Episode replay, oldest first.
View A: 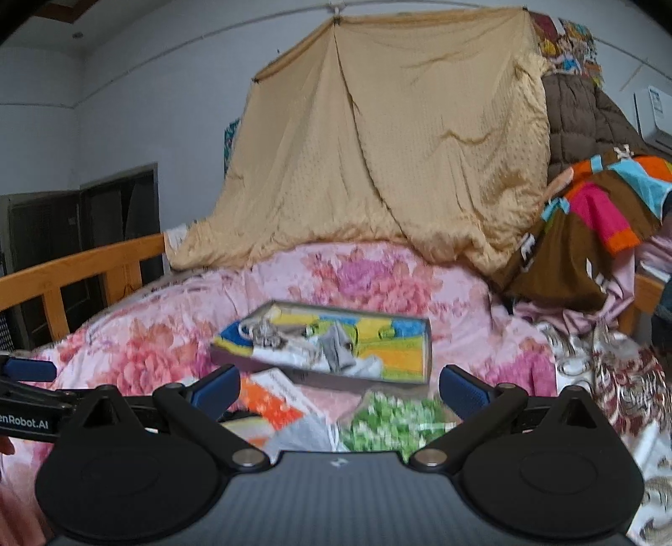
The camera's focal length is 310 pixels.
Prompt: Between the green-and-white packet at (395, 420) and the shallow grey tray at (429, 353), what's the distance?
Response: 7.8 inches.

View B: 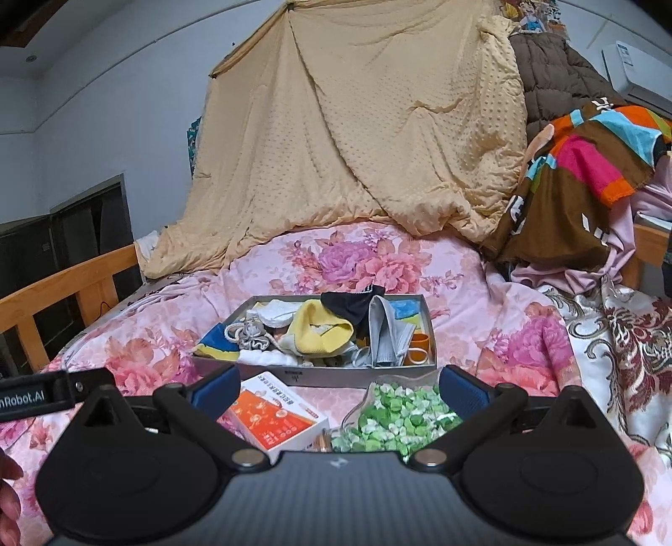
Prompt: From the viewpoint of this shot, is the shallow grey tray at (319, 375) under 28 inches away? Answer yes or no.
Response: Yes.

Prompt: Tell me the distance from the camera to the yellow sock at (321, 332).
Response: 16.1 inches.

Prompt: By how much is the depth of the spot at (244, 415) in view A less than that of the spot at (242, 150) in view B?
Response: 28.2 inches.

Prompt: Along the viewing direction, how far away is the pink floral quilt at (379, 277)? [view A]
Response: 30.1 inches.

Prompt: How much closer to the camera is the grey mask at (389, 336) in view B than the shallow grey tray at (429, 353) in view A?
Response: 4.2 inches.

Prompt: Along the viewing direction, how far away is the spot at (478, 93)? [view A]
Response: 35.1 inches.

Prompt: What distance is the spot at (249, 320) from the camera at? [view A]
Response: 23.8 inches.

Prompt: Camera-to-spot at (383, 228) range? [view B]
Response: 30.2 inches.

